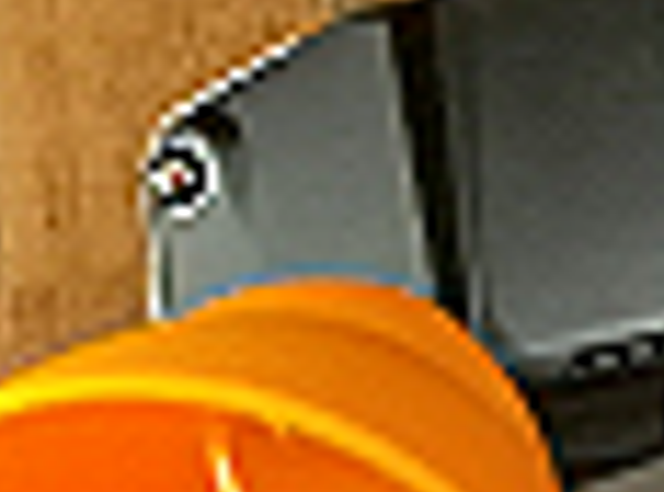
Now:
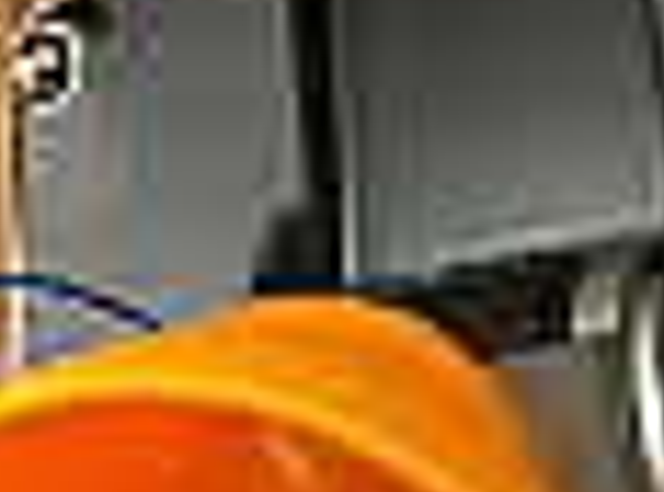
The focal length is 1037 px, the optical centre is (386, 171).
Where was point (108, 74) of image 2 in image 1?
[239, 178]
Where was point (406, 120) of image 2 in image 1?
[523, 206]
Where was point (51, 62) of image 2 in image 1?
[184, 172]
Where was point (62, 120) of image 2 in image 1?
[200, 222]
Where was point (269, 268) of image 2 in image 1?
hidden
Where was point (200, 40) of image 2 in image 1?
[322, 142]
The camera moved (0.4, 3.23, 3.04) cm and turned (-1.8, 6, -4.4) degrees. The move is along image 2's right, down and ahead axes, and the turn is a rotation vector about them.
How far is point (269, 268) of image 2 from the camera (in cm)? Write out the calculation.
Match in image 1: hidden, so can't triangulate
Depth by eye ≈ 53.0 cm
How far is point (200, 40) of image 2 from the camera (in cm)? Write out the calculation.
Match in image 1: (322, 142)
Lens distortion: small
With the camera's turn undone = (322, 142) rotated by (1.8, -6, 4.4) degrees = (216, 100)
Shift in y = 100 − 40 = 60 px
Pixels from centre = 100 − 171 = -71 px
Depth = (focal length × move down − pixels from centre × move ahead) / shift = (1037 × 3.23 − (-71) × 3.04) / 60 = (3349.51 − (-215.84)) / 60 = 3565.35 / 60 = 59.4 cm
